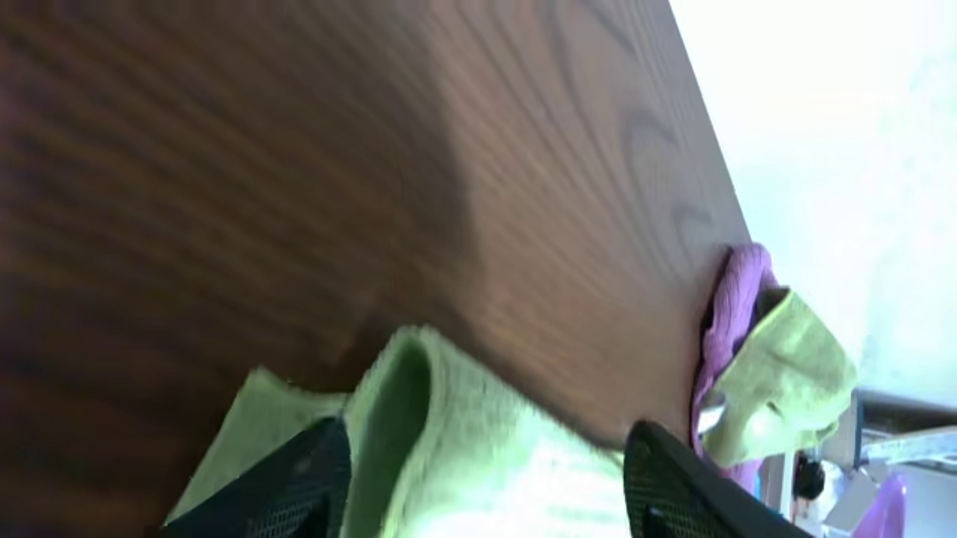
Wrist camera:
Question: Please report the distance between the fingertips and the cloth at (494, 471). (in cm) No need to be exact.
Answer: 4

